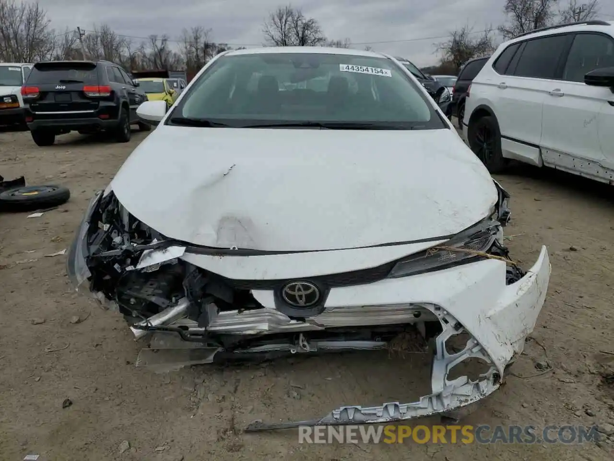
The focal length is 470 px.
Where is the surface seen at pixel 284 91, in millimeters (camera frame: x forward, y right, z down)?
(2963, -141, -876)

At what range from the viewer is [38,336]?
2.68 m

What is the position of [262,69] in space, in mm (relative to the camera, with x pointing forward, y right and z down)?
(3174, -303, -1088)

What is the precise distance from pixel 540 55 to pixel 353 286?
478 centimetres

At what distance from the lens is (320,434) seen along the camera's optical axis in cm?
197

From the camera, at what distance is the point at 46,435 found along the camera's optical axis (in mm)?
1977

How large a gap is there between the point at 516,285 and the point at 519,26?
4068 centimetres

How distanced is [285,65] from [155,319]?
203 cm

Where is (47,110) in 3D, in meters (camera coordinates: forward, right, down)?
(8.53, -4.71, -2.17)

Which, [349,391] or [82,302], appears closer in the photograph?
[349,391]

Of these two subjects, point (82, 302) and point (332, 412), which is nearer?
point (332, 412)

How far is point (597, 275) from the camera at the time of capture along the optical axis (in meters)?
3.26

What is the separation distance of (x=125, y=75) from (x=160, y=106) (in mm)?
8190

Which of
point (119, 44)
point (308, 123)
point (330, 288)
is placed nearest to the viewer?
point (330, 288)

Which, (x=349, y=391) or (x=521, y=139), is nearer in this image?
(x=349, y=391)

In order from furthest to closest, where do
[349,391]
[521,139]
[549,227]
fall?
[521,139], [549,227], [349,391]

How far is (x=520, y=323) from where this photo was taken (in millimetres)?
1884

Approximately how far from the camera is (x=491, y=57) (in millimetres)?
6180

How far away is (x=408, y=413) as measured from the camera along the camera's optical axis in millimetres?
1779

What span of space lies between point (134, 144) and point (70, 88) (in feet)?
5.12

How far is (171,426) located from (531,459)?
147 centimetres

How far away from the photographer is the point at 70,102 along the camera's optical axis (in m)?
8.49

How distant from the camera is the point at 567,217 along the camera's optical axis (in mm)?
4453
